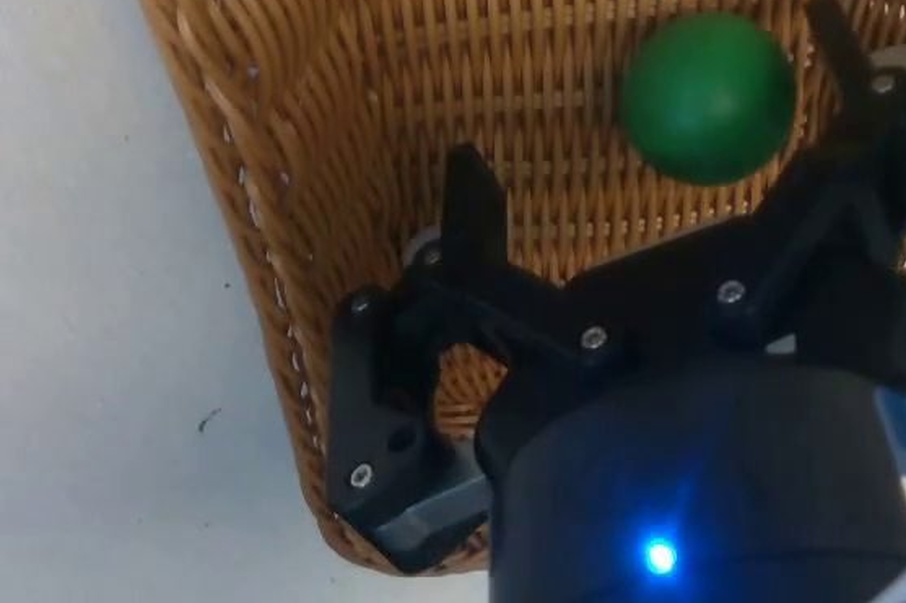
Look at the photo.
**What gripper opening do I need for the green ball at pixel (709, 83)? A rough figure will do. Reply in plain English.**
The green ball at pixel (709, 83) measures 0.04 m across.

